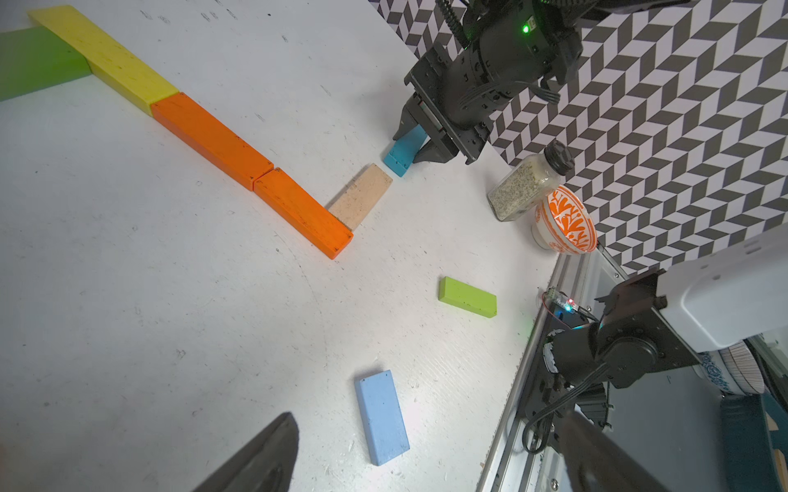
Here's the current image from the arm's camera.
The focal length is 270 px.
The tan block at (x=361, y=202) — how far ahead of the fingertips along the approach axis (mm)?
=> 219 mm
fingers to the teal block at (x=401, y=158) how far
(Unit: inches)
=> 11.7 in
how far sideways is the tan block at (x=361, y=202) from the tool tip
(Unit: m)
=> left 0.054 m
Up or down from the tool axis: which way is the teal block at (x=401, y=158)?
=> up
